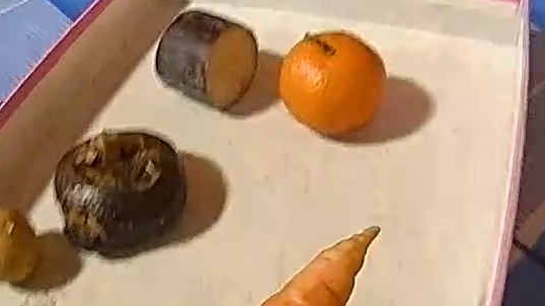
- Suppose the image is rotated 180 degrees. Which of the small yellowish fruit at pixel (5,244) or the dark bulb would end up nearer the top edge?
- the small yellowish fruit
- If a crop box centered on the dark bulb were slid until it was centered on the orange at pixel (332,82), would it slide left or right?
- right
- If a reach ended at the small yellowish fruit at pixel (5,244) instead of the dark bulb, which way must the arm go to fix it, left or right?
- right
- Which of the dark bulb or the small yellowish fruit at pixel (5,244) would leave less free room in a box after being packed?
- the dark bulb
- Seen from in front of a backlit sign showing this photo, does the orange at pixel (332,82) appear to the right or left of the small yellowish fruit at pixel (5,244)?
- right
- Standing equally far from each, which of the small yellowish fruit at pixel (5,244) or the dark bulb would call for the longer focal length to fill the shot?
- the small yellowish fruit
